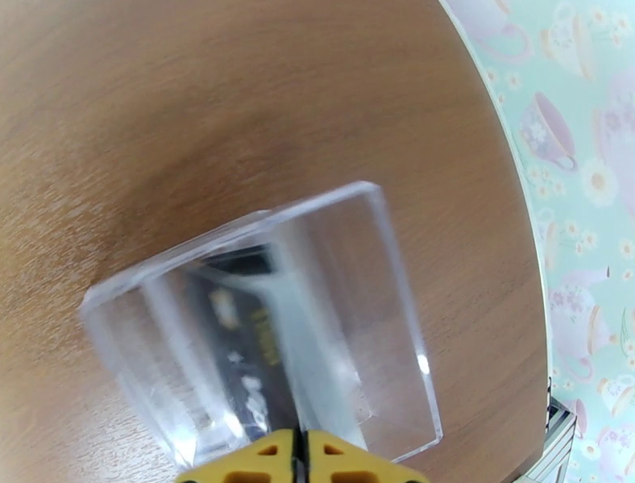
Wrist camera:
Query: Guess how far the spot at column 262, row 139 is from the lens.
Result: Maybe 14.9 centimeters.
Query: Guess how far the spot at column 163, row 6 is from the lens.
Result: Maybe 12.7 centimeters.
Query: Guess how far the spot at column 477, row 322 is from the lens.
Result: Maybe 19.3 centimeters.
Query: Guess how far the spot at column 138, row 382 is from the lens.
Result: Maybe 13.5 centimeters.
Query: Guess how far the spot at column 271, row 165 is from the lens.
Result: Maybe 15.1 centimeters.
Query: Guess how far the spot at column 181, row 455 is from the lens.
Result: Maybe 14.1 centimeters.
